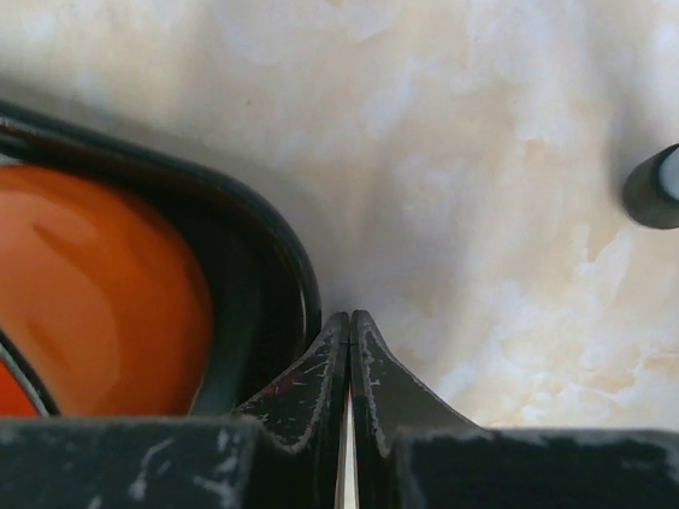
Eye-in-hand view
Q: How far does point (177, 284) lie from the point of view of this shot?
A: Point (177, 284) lies at roughly 13.4 cm from the camera.
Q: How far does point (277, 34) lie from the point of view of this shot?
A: Point (277, 34) lies at roughly 13.7 cm from the camera.
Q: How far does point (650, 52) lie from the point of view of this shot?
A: Point (650, 52) lies at roughly 13.8 cm from the camera.
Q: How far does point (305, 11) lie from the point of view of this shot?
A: Point (305, 11) lies at roughly 13.5 cm from the camera.
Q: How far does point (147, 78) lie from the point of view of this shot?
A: Point (147, 78) lies at roughly 13.9 cm from the camera.
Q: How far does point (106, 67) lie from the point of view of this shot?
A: Point (106, 67) lies at roughly 13.8 cm from the camera.
